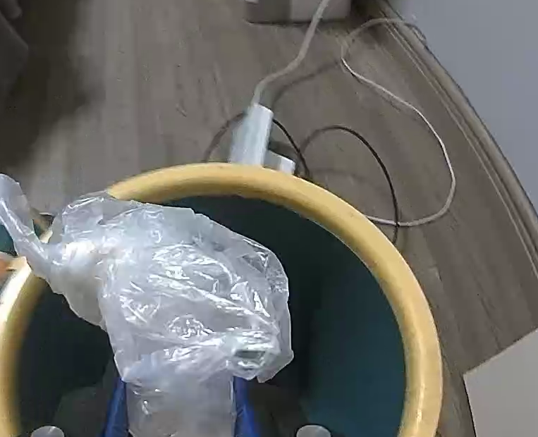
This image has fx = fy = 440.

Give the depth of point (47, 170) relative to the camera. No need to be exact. 24 inches
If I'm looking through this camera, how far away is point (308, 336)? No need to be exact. 15 inches
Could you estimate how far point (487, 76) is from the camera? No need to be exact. 23 inches
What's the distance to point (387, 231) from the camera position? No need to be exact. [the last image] 23 inches
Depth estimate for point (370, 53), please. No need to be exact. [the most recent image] 32 inches
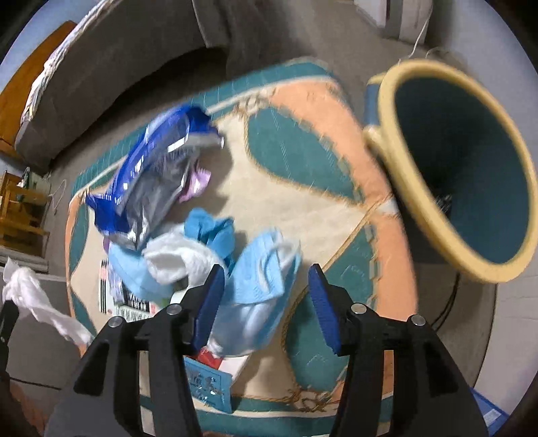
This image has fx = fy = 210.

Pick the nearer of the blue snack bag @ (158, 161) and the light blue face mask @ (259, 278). the light blue face mask
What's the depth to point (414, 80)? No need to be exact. 6 inches
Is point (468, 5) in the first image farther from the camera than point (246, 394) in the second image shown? yes
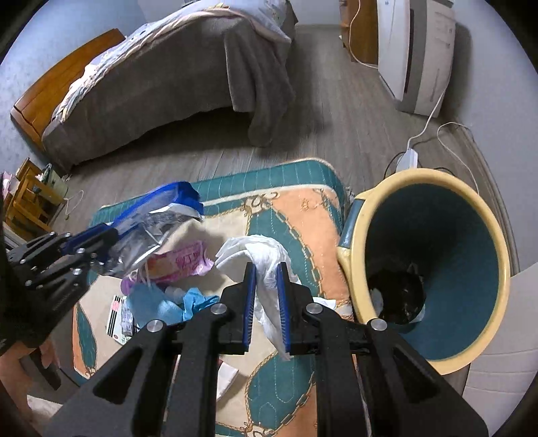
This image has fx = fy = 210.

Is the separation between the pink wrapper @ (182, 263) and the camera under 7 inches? no
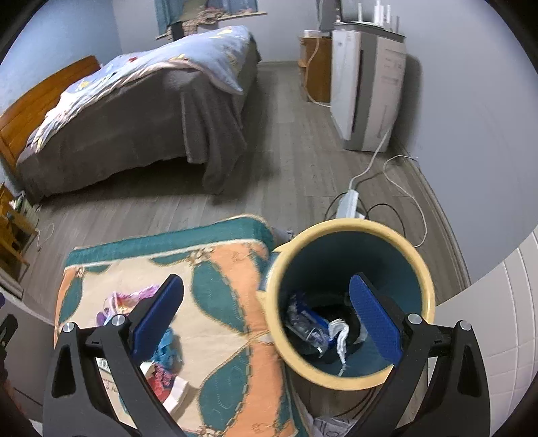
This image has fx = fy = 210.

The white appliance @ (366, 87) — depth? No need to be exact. 25 inches
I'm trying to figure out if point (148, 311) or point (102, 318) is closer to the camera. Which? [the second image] point (148, 311)
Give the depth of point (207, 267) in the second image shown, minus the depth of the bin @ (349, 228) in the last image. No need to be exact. -8 inches
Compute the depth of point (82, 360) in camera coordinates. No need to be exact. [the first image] 11 inches
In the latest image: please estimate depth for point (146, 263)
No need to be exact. 13 inches
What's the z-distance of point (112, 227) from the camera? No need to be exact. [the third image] 6 inches
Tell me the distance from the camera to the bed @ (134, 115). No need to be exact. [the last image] 22 inches
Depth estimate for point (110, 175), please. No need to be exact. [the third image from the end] 10 inches
